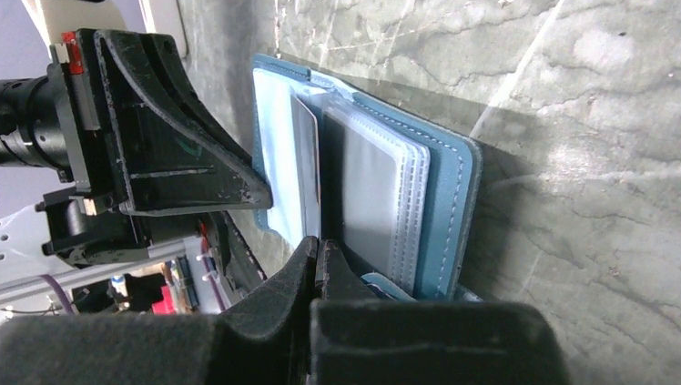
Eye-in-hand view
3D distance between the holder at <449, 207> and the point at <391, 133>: 2.7 cm
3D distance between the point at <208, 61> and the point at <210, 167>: 13.8 cm
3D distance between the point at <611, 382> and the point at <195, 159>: 20.8 cm
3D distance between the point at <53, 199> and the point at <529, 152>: 44.9 cm
